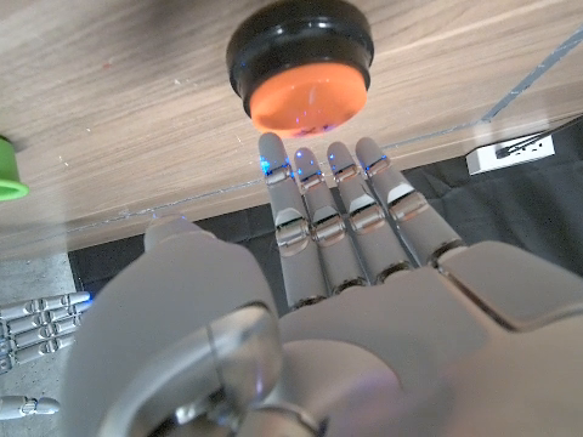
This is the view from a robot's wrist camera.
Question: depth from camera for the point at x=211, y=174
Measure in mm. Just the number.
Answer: 385

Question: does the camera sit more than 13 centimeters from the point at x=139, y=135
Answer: yes

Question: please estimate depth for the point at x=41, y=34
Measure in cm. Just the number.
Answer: 13.0

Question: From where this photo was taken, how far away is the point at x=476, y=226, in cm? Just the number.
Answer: 57.6

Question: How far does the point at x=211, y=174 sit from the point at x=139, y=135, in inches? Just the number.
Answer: 5.9

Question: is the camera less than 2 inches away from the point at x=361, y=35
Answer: no

